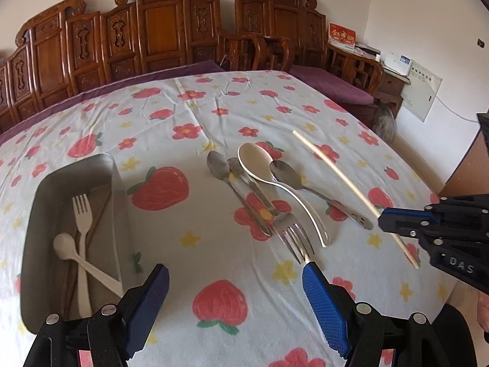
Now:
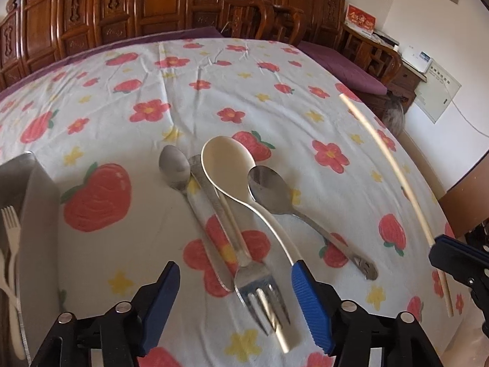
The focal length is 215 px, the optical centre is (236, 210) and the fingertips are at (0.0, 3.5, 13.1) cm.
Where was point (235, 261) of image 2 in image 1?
[270, 218]
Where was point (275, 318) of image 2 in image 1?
[304, 250]
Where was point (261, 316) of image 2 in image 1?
[294, 249]
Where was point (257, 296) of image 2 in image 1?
[289, 233]
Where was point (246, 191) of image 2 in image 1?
[270, 176]
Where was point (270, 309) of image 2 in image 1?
[300, 244]
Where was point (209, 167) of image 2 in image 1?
[244, 163]
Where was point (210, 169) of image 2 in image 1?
[245, 163]
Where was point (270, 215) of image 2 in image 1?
[288, 189]
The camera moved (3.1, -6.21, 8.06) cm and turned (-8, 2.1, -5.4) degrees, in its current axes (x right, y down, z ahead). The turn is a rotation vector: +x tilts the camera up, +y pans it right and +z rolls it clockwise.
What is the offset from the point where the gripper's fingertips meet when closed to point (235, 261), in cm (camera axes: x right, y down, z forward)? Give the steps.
Match in image 1: (270, 218)
Lens distortion: small
Without the rotation = (270, 218) rotated by (8, -2.1, 5.4) degrees = (263, 191)
Shift in y = 191 - 261 = -70 px
Pixels from centre = 191 - 210 = -19 px
Depth = (focal length · move down - pixels from centre · move ahead) / shift = (215 · (-6.21) - (-19) · 8.06) / (-70) = (-1335.15 - (-153.14)) / (-70) = -1182.01 / (-70) = 16.9 cm
Right of the camera = (x - centre x) · depth / focal length = (235 - 236) · 16.9 / 215 = -0.1 cm
Down from the camera = (y - centre y) · depth / focal length = (261 - 210) · 16.9 / 215 = 4.0 cm
From the fingertips = (right, down, depth) - fingertips = (-0.1, 4.0, 16.9) - (0.0, 3.5, 13.1) = (-0.1, 0.5, 3.8) cm
Between the fingers? no
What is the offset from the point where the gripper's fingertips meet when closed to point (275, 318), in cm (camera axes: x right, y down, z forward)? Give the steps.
Match in image 1: (304, 250)
Lens distortion: too large to triangulate
Depth ≈ 14.0 cm
Right of the camera ≈ 2.8 cm
Down from the camera ≈ 7.8 cm
From the fingertips = (right, down, depth) - fingertips = (2.8, 7.8, 14.0) - (0.0, 3.5, 13.1) = (2.8, 4.3, 0.9) cm
Between the fingers? no
